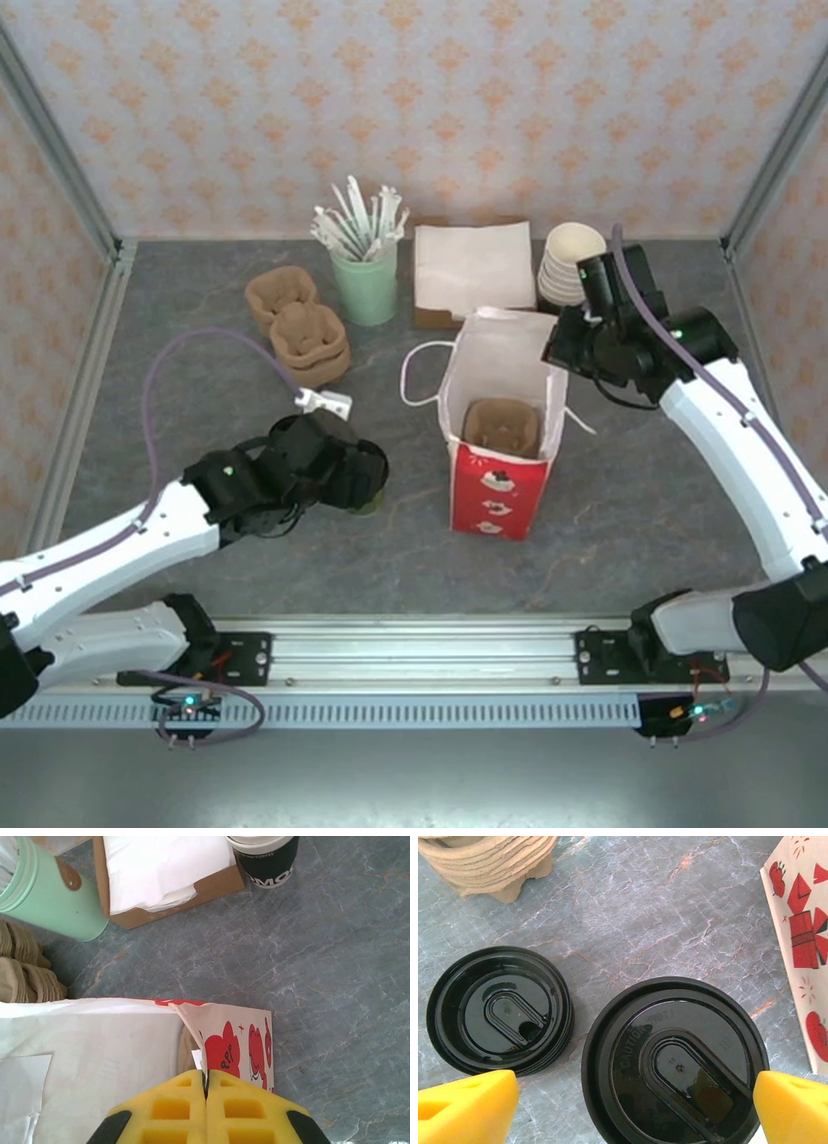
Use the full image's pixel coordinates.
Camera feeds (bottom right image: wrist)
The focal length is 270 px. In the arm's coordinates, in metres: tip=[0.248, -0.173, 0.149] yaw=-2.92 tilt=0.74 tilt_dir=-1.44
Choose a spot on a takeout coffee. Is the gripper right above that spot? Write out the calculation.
Takeout coffee: pixel (676, 1062)
Where the gripper would land: (632, 1080)
Gap right in the picture ≈ 0.019 m
Gap up in the picture ≈ 0.007 m
Picture right, in the arm's axes = (cos(yaw), sin(yaw)) = (cos(-2.92), sin(-2.92)) = (-0.976, -0.220)
Picture up, in the arm's axes = (-sin(yaw), cos(yaw)) = (0.220, -0.976)
Move = gap right × picture right + gap up × picture up = 0.019 × (-0.976, -0.220) + 0.007 × (0.220, -0.976) = (-0.017, -0.011) m
Goal = tip + move = (0.248, -0.173) + (-0.017, -0.011) = (0.231, -0.184) m
Distance to move = √((-0.017)² + (-0.011)²) = 0.02025 m
Lined up (within 0.02 m)? 0.02025 ≥ 0.02, so no
